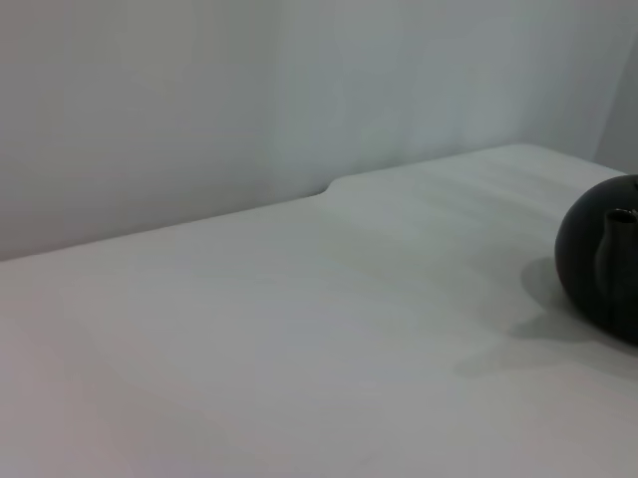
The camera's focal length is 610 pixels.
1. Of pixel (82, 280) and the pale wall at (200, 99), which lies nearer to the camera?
pixel (82, 280)
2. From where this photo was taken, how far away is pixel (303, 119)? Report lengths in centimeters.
50.7 centimeters
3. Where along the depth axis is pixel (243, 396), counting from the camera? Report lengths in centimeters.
27.4 centimeters
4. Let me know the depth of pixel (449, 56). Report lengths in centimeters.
60.7 centimeters
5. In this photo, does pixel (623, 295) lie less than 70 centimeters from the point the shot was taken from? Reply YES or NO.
YES
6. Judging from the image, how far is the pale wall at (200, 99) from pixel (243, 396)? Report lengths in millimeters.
236 millimeters
